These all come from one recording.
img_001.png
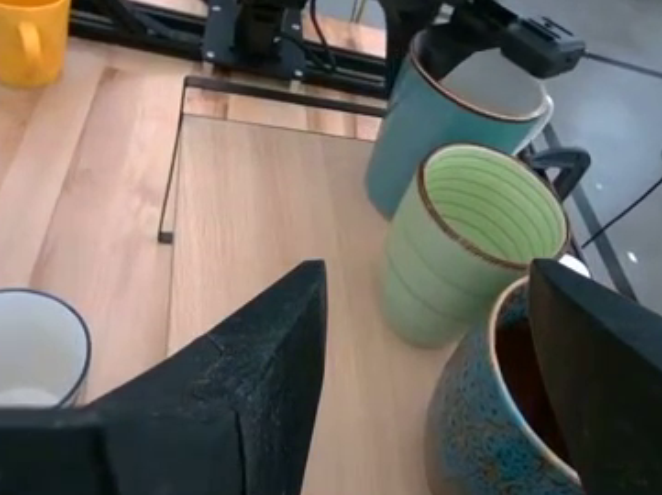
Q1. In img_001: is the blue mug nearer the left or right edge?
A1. right

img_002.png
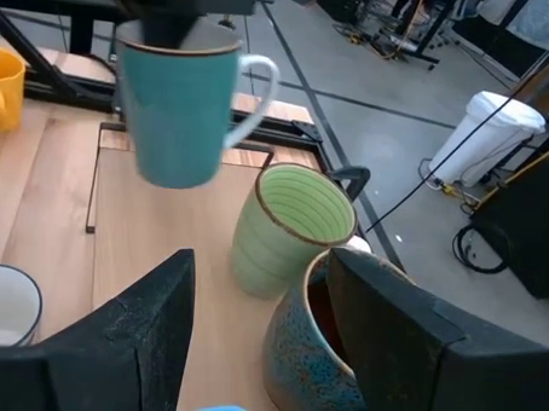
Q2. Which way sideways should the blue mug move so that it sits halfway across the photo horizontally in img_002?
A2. right

